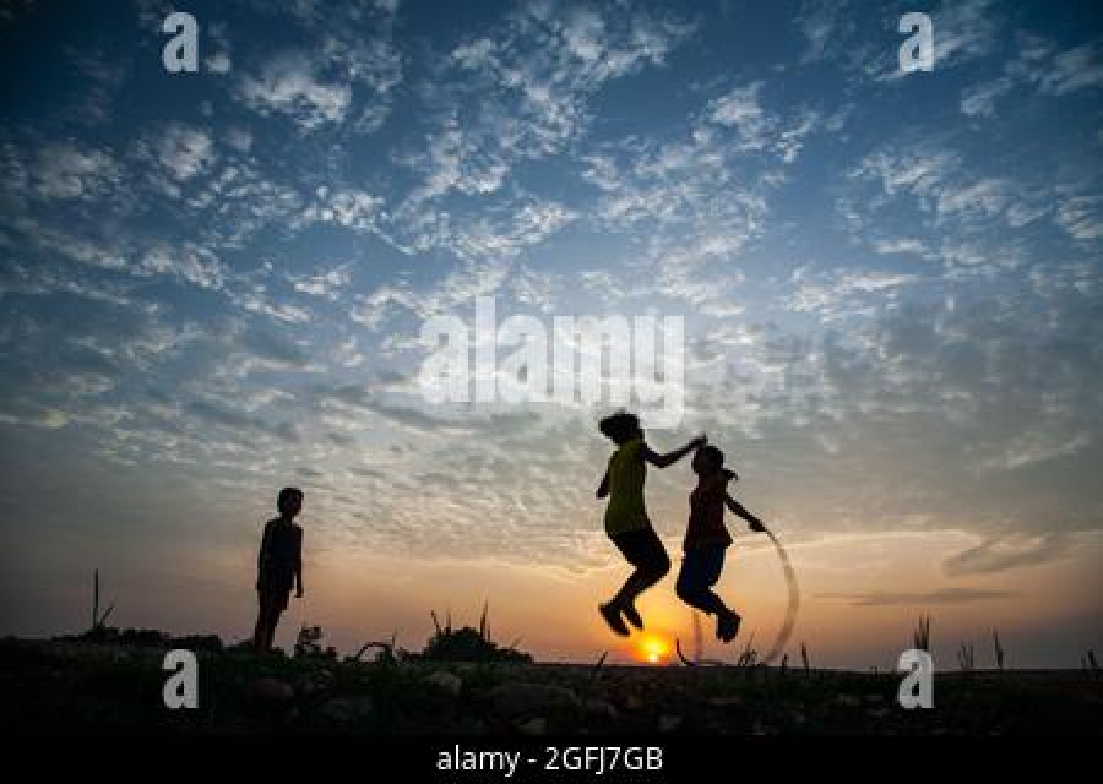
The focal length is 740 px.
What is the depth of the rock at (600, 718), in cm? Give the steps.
Opposite edges: (585, 715), (619, 715)
Real span ~ 24.3 cm
Span in pixels = 619 - 585 = 34 px
Depth = focal length * real span / span in pixels = 740 * 24.3 / 34 = 528.9 cm
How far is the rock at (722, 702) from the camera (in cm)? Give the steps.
Opposite edges: (706, 704), (744, 702)
Real span ~ 29.4 cm
Span in pixels = sqrt((744 - 706)**2 + (704 - 702)**2) = 38 px
Depth = focal length * real span / span in pixels = 740 * 29.4 / 38 = 572.5 cm
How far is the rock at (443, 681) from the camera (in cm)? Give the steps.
Opposite edges: (426, 675), (460, 692)
Real span ~ 30.8 cm
Span in pixels = sqrt((460 - 426)**2 + (692 - 675)**2) = 38 px
Depth = focal length * real span / span in pixels = 740 * 30.8 / 38 = 599.8 cm
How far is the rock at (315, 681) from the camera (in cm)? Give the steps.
Opposite edges: (296, 687), (333, 676)
Real span ~ 31.8 cm
Span in pixels = sqrt((333 - 296)**2 + (687 - 676)**2) = 39 px
Depth = focal length * real span / span in pixels = 740 * 31.8 / 39 = 603.4 cm
